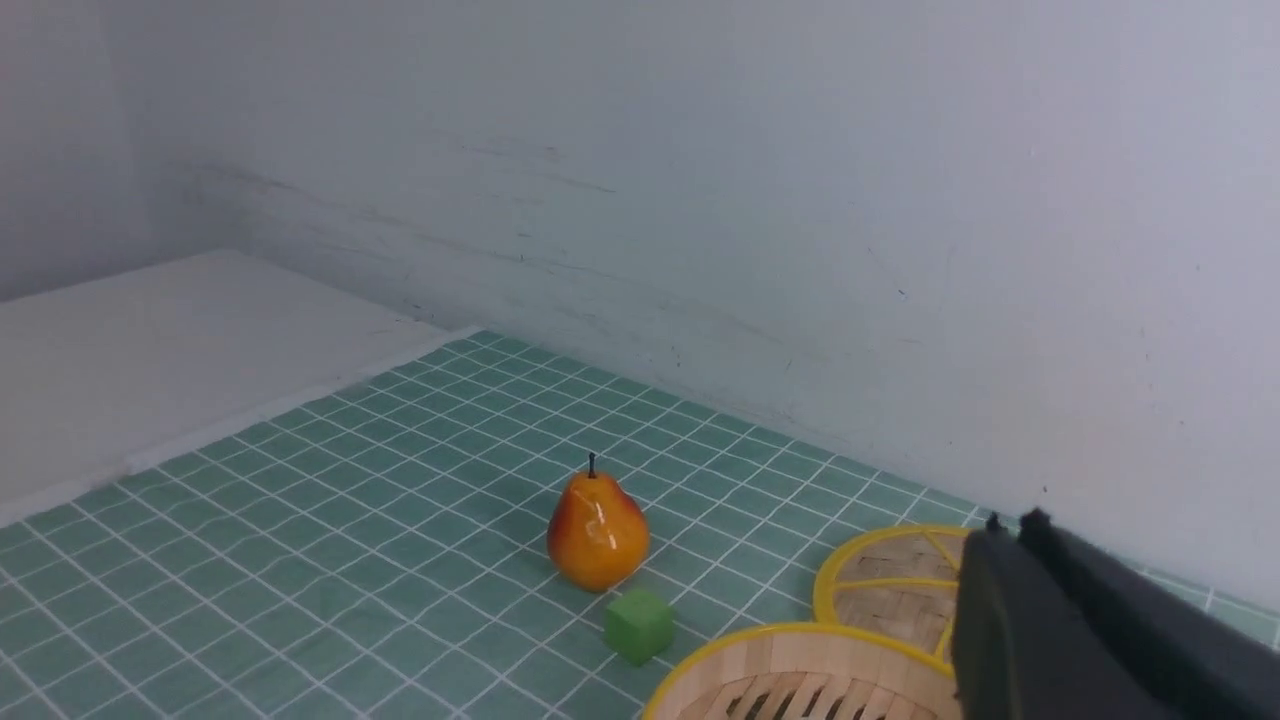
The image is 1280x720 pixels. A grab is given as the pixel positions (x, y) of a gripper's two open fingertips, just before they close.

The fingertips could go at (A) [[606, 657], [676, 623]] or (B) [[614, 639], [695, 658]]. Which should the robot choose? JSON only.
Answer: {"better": "A", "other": "finger_hits_object"}

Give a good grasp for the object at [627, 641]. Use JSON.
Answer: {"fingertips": [[579, 639], [697, 631]]}

